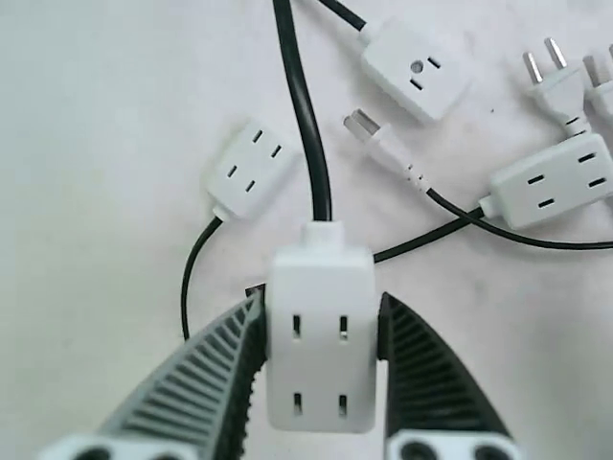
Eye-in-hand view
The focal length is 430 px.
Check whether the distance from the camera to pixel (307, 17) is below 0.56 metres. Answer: Yes
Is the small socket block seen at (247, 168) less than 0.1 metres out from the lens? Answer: No
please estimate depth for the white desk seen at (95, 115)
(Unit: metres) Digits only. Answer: 0.250
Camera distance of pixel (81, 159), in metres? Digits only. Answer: 0.253
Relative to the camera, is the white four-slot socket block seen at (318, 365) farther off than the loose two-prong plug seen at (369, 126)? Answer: No
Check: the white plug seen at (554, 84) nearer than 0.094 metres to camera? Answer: No
